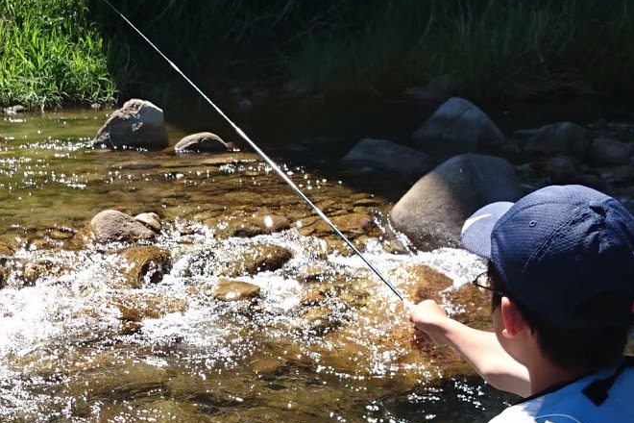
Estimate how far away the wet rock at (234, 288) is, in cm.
567.2
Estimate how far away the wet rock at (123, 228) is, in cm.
648.8
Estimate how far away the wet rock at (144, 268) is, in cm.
600.8
